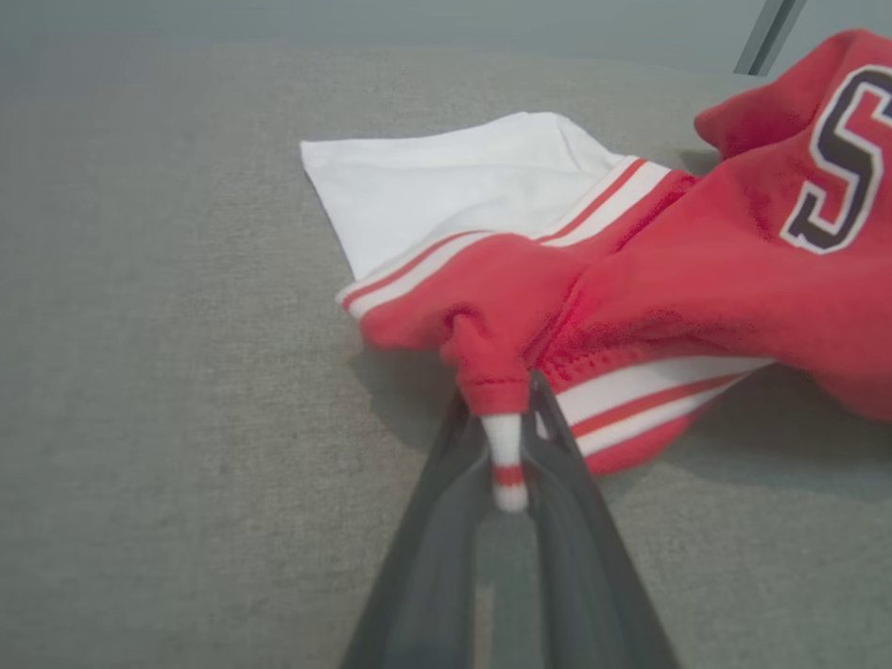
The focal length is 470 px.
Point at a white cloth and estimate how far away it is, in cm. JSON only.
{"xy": [494, 176], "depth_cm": 18.9}
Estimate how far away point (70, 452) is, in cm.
11.2
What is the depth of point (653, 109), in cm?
27.1
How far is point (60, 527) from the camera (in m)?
0.10
